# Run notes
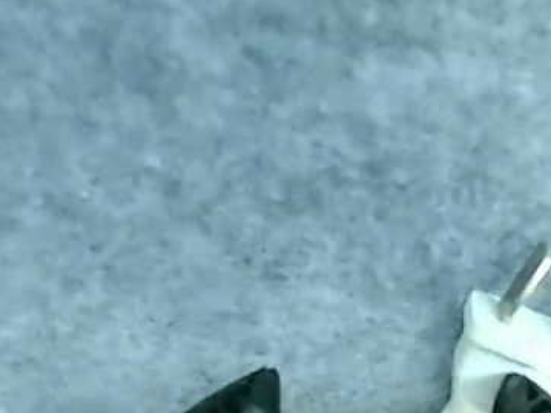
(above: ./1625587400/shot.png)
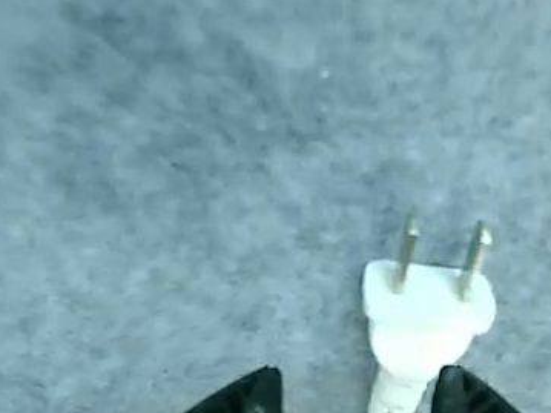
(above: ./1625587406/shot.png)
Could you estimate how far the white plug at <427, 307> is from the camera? ~12.9 centimeters
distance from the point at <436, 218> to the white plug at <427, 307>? ~1.8 centimeters
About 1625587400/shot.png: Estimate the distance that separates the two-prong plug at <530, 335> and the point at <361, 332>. ~3.0 centimeters
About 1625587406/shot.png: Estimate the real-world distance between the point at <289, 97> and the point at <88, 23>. ~3.3 centimeters
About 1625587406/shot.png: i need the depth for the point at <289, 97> ~11.7 centimeters
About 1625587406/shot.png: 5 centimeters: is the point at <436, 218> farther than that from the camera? Yep
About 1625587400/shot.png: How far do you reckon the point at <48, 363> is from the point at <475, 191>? ~8.5 centimeters
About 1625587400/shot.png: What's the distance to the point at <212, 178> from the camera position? ~11.4 centimeters
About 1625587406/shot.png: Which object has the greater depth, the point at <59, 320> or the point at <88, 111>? The point at <59, 320>
